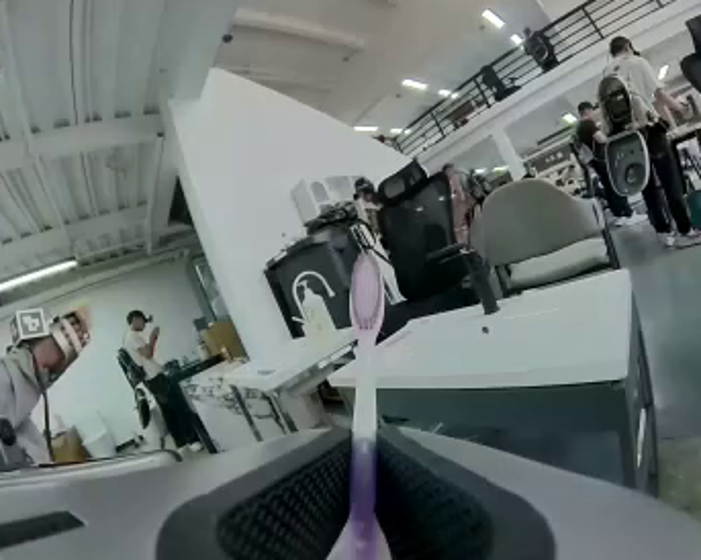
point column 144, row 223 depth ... 343cm
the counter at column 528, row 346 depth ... 49cm
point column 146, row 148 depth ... 240cm
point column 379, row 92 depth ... 604cm
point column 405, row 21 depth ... 505cm
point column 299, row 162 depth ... 319cm
